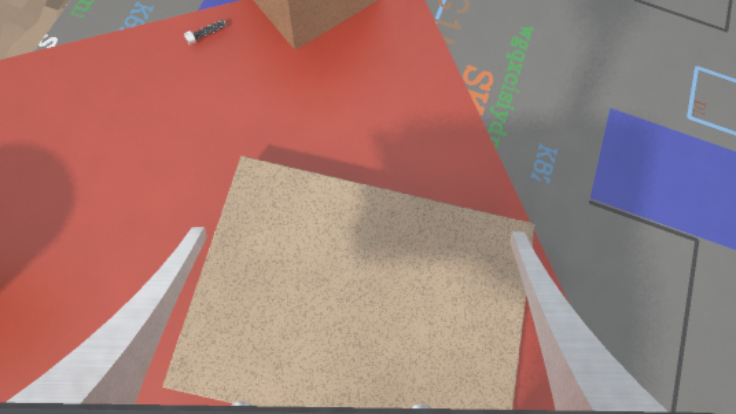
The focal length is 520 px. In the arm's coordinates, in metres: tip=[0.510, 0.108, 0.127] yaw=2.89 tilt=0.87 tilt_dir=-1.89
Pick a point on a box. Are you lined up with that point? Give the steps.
Box: at (352, 299)
Where the gripper would land if lowered straight down: (352, 284)
Error right in the image ≈ 0.000 m
Error up in the image ≈ -0.008 m
Image right, in the arm's axes = (cos(yaw), sin(yaw)) = (cos(2.89), sin(2.89)) = (-0.969, 0.249)
Image up, in the arm's axes = (-sin(yaw), cos(yaw)) = (-0.249, -0.969)
Move = error right × image right + error up × image up = 0.000 × (-0.969, 0.249) + (-0.008) × (-0.249, -0.969) = (0.002, 0.008) m
New position = tip + move = (0.510, 0.108) + (0.002, 0.008) = (0.512, 0.116) m
Length of the move = √(0.002² + 0.008²) = 0.008 m
Lined up (within 0.02 m)? 0.008 < 0.02, so yes
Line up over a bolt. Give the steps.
Bolt: at (203, 32)
Where the gripper would land if lowered straight down: (352, 284)
Error right in the image ≈ -0.110 m
Error up in the image ≈ 0.176 m
Image right, in the arm's axes = (cos(yaw), sin(yaw)) = (cos(2.89), sin(2.89)) = (-0.969, 0.249)
Image up, in the arm's axes = (-sin(yaw), cos(yaw)) = (-0.249, -0.969)
Move = error right × image right + error up × image up = -0.110 × (-0.969, 0.249) + 0.176 × (-0.249, -0.969) = (0.063, -0.198) m
New position = tip + move = (0.510, 0.108) + (0.063, -0.198) = (0.573, -0.090) m
Length of the move = √(0.063² + (-0.198)²) = 0.208 m
Lined up to begin with (within 0.02 m)? 0.208 ≥ 0.02, so no
